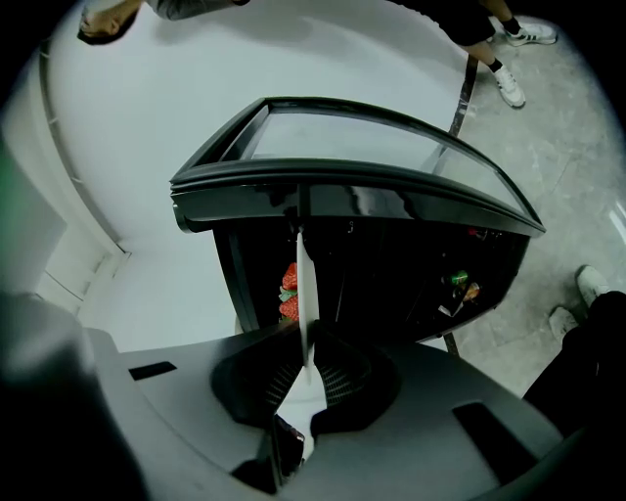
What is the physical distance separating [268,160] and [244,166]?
18 mm

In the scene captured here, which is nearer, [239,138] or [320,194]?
[320,194]

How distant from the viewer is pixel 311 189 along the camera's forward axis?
102mm

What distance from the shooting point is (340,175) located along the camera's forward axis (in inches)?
3.82

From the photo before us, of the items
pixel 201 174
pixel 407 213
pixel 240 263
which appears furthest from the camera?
pixel 240 263

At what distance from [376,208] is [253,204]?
10.1 cm

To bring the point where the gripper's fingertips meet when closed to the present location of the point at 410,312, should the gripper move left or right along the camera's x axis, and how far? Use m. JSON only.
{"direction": "right", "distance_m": 0.264}

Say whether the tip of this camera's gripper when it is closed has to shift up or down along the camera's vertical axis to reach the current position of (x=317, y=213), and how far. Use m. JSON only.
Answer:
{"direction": "up", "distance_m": 0.083}

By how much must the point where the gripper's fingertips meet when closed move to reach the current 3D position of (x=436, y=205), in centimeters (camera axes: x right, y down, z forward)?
(12.8, -9.5, 0.9)

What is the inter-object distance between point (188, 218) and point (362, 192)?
15.6cm

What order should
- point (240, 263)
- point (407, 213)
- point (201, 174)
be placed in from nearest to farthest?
point (201, 174) → point (407, 213) → point (240, 263)

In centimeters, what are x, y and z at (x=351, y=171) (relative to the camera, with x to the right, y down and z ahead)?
(2.8, -5.5, 9.7)

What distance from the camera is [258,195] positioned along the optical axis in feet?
0.338

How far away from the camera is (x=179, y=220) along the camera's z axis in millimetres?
113

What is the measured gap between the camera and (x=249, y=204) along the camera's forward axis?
0.109 m

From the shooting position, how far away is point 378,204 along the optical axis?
115mm

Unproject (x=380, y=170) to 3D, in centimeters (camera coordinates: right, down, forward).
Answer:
(5.2, -5.9, 9.8)

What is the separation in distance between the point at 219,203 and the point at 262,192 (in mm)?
39

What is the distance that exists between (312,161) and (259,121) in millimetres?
219

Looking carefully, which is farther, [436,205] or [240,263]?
[240,263]

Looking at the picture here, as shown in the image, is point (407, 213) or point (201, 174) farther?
point (407, 213)

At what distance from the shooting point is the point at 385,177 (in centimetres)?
9.9

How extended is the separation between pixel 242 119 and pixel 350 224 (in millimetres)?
222

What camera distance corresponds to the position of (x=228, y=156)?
0.414 feet

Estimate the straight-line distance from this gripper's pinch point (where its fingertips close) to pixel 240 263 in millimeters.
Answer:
121

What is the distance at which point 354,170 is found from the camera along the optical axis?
9.7cm

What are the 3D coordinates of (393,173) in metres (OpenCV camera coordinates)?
(0.063, -0.059, 0.099)
